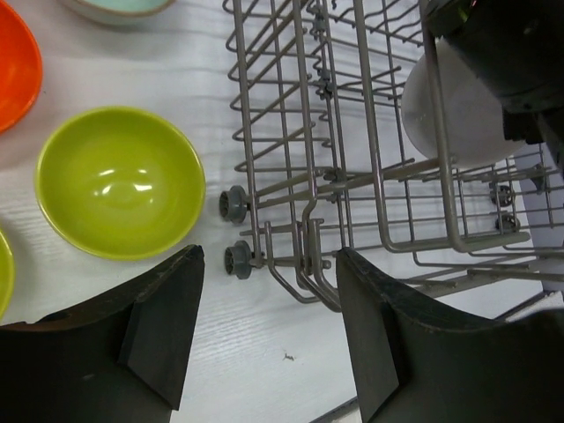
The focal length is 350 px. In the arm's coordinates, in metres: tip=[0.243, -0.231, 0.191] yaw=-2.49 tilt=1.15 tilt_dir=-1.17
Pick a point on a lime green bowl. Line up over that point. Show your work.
Lime green bowl: at (120, 181)
Spot straight below the gripper: (175, 270)
Error right in the image ≈ -0.052 m
Error up in the image ≈ 0.069 m
Image right, in the arm's axes = (cos(yaw), sin(yaw)) = (cos(-2.49), sin(-2.49)) = (-0.795, -0.606)
Image up, in the arm's axes = (-sin(yaw), cos(yaw)) = (0.606, -0.795)
Move = error right · image right + error up · image up = -0.052 · (-0.795, -0.606) + 0.069 · (0.606, -0.795) = (0.083, -0.023) m
Goal = tip + move = (0.243, -0.231) + (0.083, -0.023) = (0.326, -0.254) m
Length of the move = √(0.083² + (-0.023)²) = 0.086 m
Lined up already (within 0.02 m)? 0.086 ≥ 0.02, so no
